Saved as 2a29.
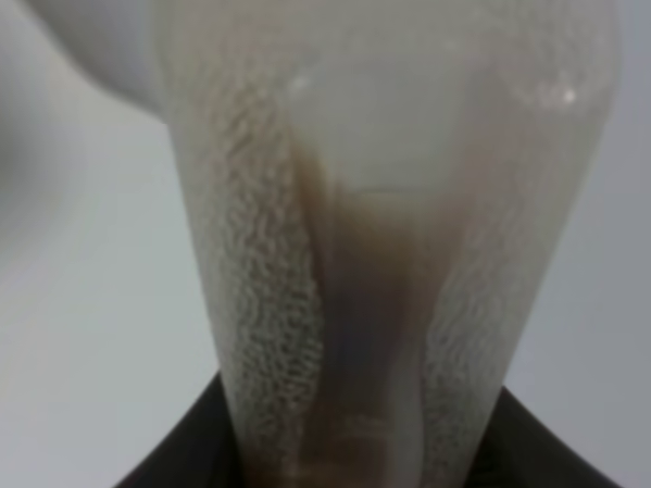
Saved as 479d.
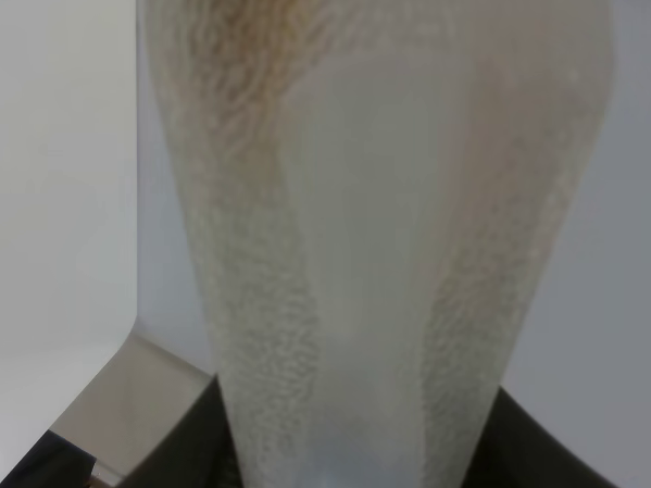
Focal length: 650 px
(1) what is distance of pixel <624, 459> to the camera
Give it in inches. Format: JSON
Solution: {"result_in": 13.7}
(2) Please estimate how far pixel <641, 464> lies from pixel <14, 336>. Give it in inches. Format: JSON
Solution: {"result_in": 12.5}
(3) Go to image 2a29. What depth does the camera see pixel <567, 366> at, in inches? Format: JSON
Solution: {"result_in": 12.8}
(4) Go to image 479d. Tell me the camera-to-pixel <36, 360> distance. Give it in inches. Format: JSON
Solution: {"result_in": 12.9}
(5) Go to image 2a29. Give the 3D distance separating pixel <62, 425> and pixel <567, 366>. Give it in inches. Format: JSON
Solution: {"result_in": 9.1}
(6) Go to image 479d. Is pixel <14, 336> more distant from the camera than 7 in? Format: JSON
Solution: {"result": true}
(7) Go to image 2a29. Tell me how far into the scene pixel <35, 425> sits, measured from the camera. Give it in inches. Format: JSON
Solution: {"result_in": 9.1}
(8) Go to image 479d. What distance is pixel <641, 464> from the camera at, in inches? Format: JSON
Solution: {"result_in": 13.6}
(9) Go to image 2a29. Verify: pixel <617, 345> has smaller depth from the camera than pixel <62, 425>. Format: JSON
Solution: {"result": false}
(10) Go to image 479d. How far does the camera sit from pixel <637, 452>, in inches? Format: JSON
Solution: {"result_in": 13.5}
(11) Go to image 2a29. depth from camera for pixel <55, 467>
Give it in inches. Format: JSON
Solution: {"result_in": 9.2}
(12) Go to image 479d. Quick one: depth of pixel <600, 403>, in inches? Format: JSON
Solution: {"result_in": 13.4}
